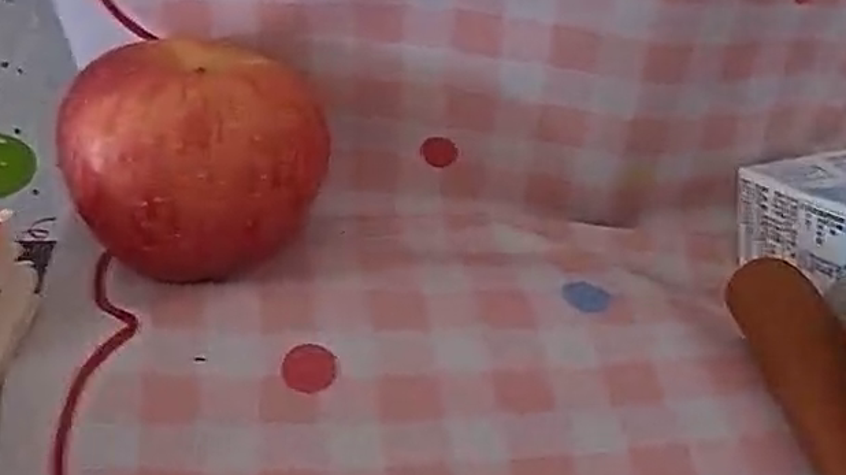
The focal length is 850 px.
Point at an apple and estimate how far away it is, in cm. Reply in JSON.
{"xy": [193, 147], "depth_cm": 21.6}
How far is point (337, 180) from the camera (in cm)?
28.8
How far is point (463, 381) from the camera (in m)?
0.22
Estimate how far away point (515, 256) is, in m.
0.26
